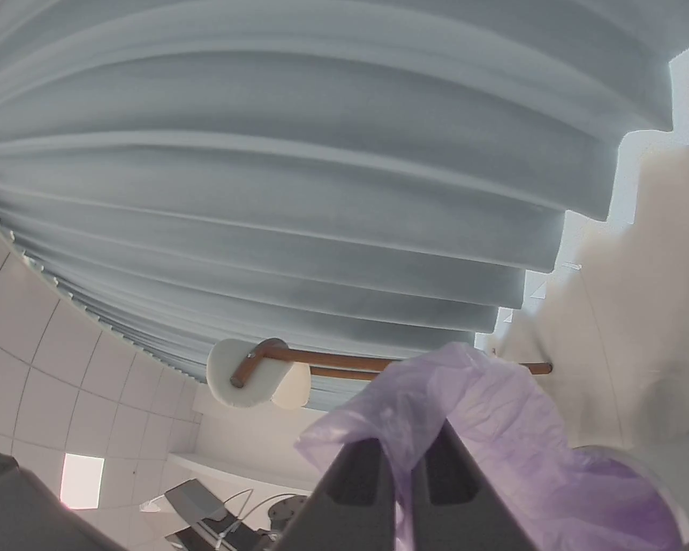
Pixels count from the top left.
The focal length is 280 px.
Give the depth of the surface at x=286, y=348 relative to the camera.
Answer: approx. 0.627 m
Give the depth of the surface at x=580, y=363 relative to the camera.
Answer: approx. 0.440 m
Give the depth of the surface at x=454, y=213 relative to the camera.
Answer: approx. 0.530 m
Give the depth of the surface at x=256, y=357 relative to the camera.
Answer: approx. 0.569 m
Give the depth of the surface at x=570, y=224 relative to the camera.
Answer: approx. 0.502 m
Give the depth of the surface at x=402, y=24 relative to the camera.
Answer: approx. 0.272 m
